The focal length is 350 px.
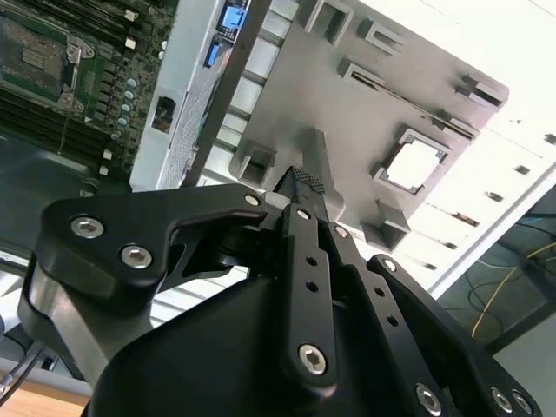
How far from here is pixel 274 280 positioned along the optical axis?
94 mm

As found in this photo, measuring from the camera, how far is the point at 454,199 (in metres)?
0.400

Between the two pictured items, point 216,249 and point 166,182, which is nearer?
point 216,249

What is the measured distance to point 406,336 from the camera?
8.3cm

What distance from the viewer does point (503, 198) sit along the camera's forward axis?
397 millimetres

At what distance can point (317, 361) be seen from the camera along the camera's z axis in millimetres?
66

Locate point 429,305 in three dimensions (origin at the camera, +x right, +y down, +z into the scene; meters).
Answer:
(0.048, 0.031, 0.107)

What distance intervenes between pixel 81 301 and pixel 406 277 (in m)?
0.097

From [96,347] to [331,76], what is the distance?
316 mm

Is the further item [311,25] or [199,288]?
[199,288]

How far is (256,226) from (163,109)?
4.20 inches

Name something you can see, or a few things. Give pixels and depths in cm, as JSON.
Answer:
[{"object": "cpu", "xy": [413, 166], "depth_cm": 35.7}, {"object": "grey holder tray", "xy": [347, 104], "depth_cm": 34.2}, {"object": "motherboard socket", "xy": [35, 56], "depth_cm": 31.4}]

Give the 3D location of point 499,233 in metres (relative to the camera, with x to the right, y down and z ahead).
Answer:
(0.275, 0.034, 0.421)

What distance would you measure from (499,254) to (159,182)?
1.603 meters

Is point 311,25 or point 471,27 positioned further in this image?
point 471,27

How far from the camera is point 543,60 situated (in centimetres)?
32.0

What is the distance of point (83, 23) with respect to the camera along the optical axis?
0.981ft

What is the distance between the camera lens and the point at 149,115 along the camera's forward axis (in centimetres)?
18.7
